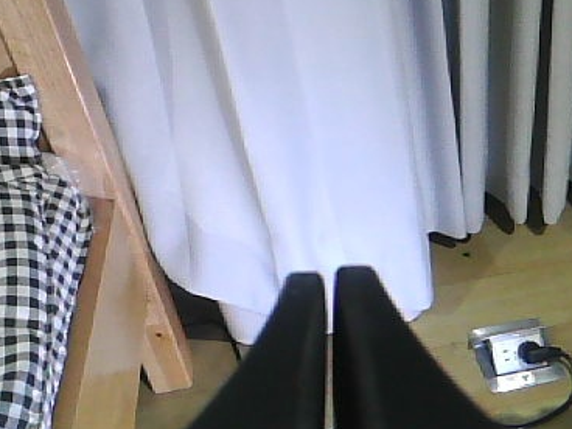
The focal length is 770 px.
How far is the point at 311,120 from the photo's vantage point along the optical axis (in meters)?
1.072

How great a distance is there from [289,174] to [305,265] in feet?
0.500

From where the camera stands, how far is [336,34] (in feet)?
3.310

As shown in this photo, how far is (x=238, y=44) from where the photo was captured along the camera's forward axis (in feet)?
3.177

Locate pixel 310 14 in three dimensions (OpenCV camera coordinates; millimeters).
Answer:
(31, -262, 993)

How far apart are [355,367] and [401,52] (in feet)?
3.285

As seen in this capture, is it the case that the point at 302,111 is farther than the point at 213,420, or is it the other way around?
the point at 302,111

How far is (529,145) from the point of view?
4.280 ft

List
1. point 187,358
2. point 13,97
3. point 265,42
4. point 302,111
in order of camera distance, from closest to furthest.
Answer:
point 13,97, point 265,42, point 302,111, point 187,358

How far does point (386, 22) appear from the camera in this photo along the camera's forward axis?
100.3cm

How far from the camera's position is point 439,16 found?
3.672ft

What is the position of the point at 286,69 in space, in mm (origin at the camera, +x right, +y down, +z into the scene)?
(1, -195, 1023)

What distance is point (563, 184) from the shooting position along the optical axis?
1.352 m

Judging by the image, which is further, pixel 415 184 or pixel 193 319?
pixel 193 319

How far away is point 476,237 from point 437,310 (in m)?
0.195

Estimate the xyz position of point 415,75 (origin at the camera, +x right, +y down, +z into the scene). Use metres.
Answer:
(0.201, -0.215, 1.172)

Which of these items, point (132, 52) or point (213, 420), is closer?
point (213, 420)

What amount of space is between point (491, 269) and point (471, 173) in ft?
0.625

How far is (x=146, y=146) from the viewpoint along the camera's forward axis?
1073 millimetres

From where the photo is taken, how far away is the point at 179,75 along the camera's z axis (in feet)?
3.394

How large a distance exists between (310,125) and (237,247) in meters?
0.211

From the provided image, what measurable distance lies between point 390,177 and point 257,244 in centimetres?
21.9

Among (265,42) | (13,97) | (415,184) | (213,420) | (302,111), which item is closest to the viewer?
(213,420)
